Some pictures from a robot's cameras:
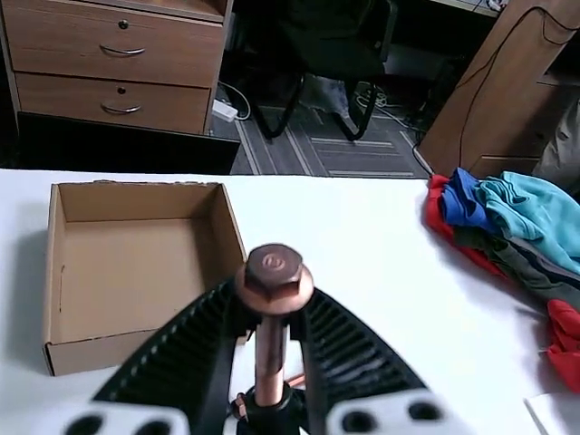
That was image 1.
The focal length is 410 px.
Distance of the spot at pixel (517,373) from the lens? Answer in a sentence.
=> The range from the camera to the spot at pixel (517,373) is 41.4 cm.
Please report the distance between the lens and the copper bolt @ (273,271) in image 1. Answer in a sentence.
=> Measured from the camera, the copper bolt @ (273,271) in image 1 is 11.5 cm away.
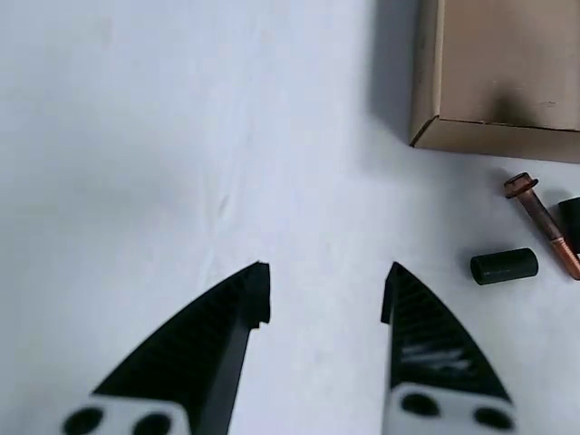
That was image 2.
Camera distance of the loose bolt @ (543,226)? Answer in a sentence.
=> The loose bolt @ (543,226) has a depth from the camera of 25.2 cm.
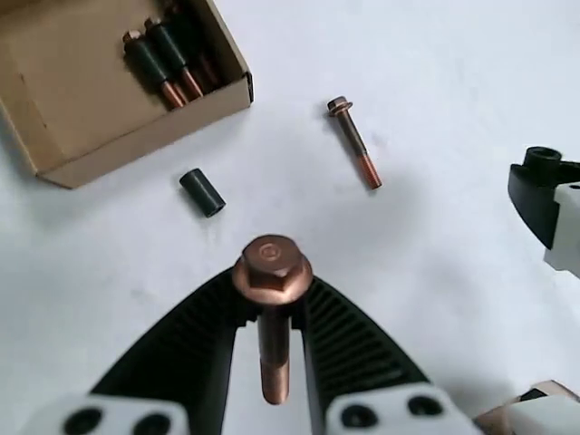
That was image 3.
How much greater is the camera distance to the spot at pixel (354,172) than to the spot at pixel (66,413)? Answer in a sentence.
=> With the spot at pixel (66,413) set to zero depth, the spot at pixel (354,172) sits at 22.8 cm.
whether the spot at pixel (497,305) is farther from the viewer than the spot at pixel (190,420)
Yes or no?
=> yes
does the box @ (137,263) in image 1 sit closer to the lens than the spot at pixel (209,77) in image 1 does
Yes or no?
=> yes
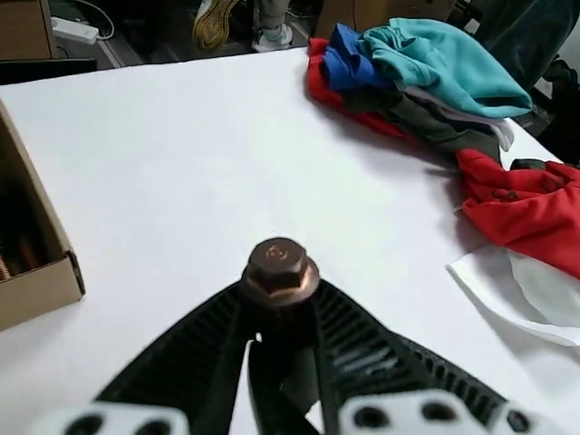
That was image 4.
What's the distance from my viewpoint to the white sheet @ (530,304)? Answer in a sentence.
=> The white sheet @ (530,304) sits 32.8 cm from the camera.
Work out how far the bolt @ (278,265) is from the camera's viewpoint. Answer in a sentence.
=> The distance between the camera and the bolt @ (278,265) comes out to 11.0 cm.
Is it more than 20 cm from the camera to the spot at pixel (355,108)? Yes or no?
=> yes
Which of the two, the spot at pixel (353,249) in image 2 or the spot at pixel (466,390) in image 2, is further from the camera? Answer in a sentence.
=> As for the spot at pixel (353,249) in image 2 and the spot at pixel (466,390) in image 2, the farther away is the spot at pixel (353,249) in image 2.
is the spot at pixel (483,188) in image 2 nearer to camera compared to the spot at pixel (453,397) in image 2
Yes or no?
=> no
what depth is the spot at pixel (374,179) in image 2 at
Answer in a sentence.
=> The estimated depth of the spot at pixel (374,179) in image 2 from the camera is 26.1 cm.
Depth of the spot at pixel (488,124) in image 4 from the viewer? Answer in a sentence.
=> The distance from the camera to the spot at pixel (488,124) in image 4 is 40.9 cm.
